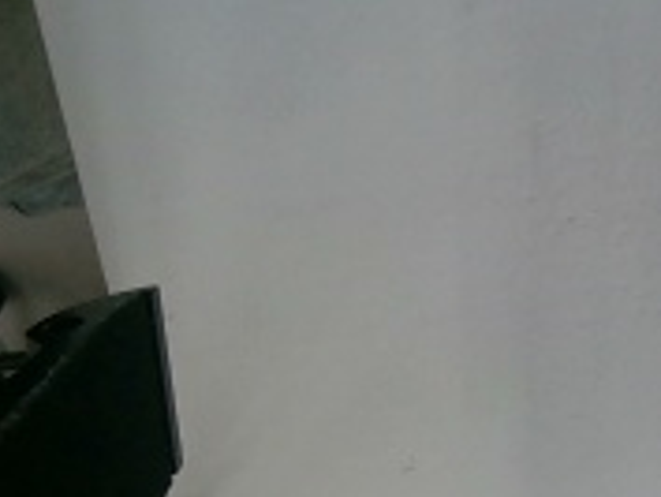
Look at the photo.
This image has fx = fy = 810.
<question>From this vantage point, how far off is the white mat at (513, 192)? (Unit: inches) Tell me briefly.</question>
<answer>Close to 10.9 in.</answer>
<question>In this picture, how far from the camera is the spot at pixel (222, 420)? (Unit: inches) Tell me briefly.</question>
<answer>Maybe 12.7 in.</answer>
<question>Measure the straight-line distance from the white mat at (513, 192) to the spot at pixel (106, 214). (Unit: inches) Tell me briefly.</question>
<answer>It comes to 5.6 in.</answer>
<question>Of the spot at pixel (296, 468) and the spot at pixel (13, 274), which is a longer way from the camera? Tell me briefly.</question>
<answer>It's the spot at pixel (13, 274).</answer>
